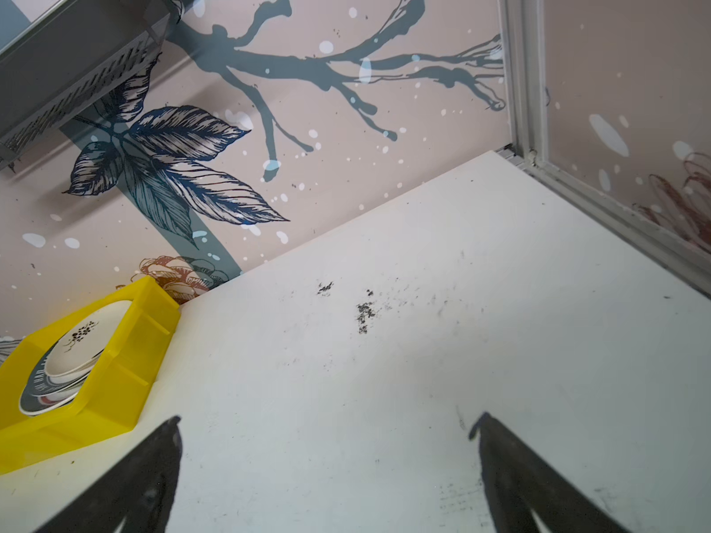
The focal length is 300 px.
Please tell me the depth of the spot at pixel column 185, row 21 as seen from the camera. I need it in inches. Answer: 14.8 in
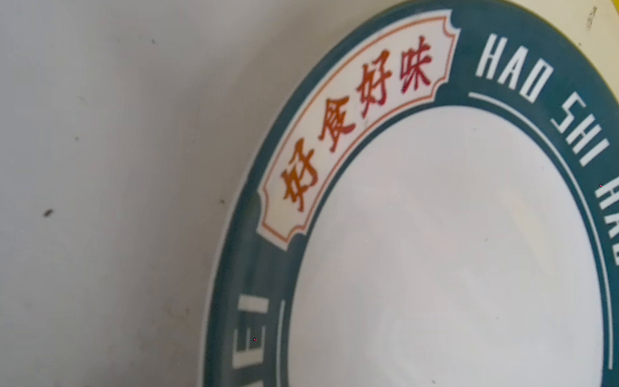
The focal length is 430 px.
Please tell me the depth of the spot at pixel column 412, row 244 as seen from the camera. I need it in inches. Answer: 4.8 in
